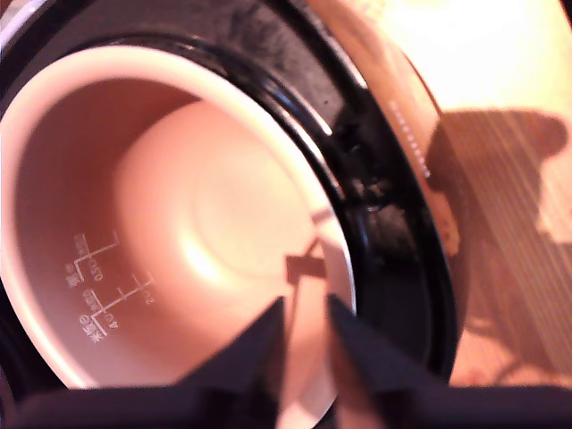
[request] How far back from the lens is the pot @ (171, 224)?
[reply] 0.200 m
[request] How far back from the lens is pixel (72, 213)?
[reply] 0.191 m
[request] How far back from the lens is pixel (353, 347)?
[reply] 0.094 m
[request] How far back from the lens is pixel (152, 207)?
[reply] 0.199 m
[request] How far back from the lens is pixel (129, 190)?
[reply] 0.197 m
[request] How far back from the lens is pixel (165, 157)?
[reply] 0.189 m
